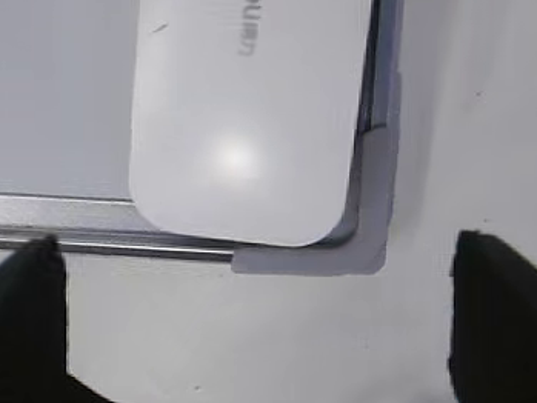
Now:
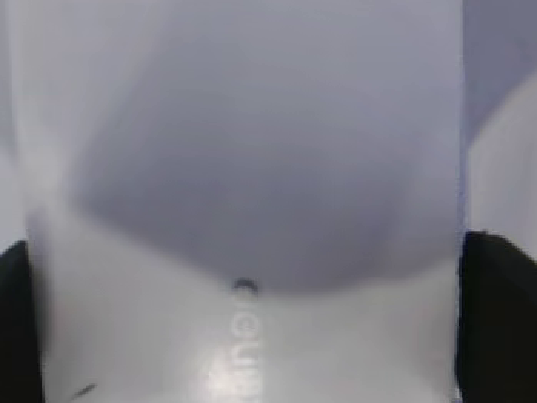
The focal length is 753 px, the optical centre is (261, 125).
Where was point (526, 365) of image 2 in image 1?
on the gripper
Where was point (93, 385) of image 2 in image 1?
[164, 25]
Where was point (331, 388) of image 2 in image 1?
[293, 49]
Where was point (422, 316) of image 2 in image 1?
[349, 11]
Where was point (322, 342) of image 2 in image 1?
[291, 18]
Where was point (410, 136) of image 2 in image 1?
out of view
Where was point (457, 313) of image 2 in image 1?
[369, 14]
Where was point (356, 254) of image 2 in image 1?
out of view
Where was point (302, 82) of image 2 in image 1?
out of view
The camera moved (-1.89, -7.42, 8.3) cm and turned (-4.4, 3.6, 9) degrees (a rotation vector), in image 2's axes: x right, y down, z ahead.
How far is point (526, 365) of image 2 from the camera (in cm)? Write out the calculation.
Match in image 1: it moves with the camera, so can't triangulate
Depth by eye ≈ 9.4 cm
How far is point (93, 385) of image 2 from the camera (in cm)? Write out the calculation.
Match in image 1: (164, 25)
Lens distortion: small
Corrected for the turn = (164, 25) rotated by (4.4, -3.6, -9) degrees = (95, -15)
Disparity in y = -15 − 385 = -400 px
Pixels from centre = -15 − 125 = -140 px
Depth = (focal length × move down − pixels from centre × move ahead) / disparity = (753 × (-7.42) − (-140) × 8.3) / (-400) = (-5587.26 − (-1162)) / (-400) = -4425.26 / (-400) = 11.1 cm
